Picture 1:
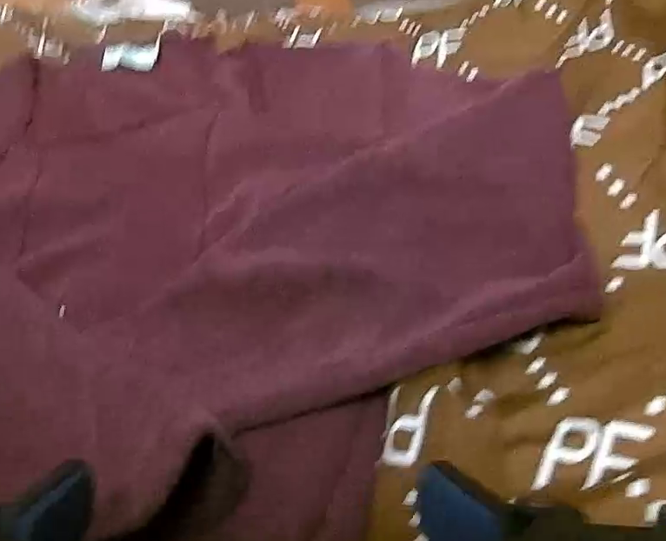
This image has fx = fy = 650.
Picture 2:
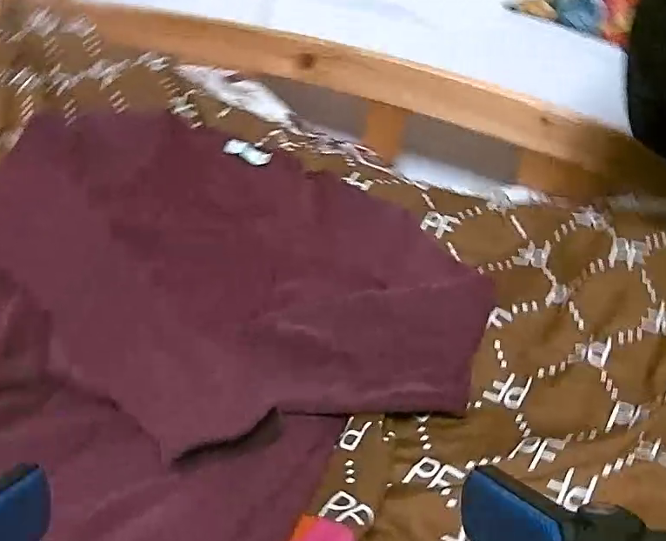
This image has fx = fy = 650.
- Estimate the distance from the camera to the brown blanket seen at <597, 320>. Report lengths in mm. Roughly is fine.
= 493
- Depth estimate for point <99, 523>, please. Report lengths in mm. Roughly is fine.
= 306
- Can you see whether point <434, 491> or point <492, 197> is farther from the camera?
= point <492, 197>
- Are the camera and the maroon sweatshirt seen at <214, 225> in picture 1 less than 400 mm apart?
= yes
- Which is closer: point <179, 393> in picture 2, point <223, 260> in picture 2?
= point <179, 393> in picture 2
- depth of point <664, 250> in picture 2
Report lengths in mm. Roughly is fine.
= 519
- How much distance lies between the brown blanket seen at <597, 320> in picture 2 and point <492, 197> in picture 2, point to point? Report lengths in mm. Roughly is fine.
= 215
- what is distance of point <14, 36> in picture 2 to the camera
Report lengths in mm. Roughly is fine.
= 627
